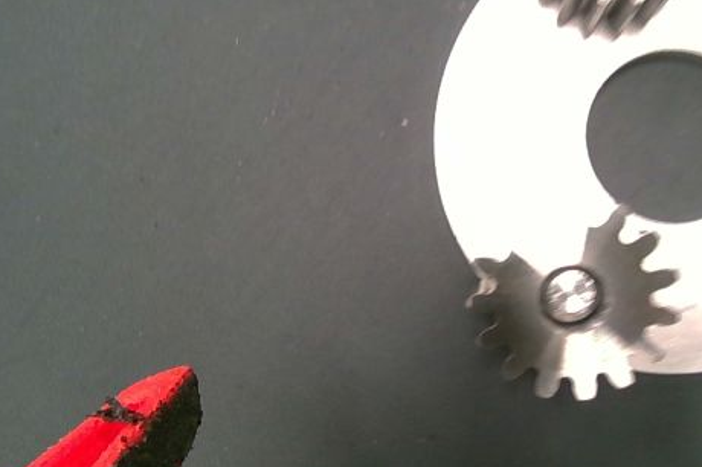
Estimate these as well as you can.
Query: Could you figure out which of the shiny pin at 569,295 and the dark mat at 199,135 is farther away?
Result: The dark mat
